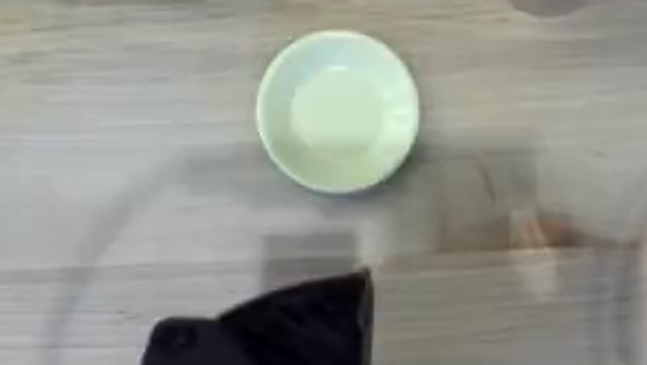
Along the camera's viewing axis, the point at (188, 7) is 41 centimeters out.
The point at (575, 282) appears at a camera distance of 40 centimeters.
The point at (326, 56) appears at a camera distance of 40 centimeters.
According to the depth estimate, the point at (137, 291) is 40 centimeters from the camera.
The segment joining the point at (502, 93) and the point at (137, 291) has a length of 21 centimeters.
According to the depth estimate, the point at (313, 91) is 40 centimeters from the camera.
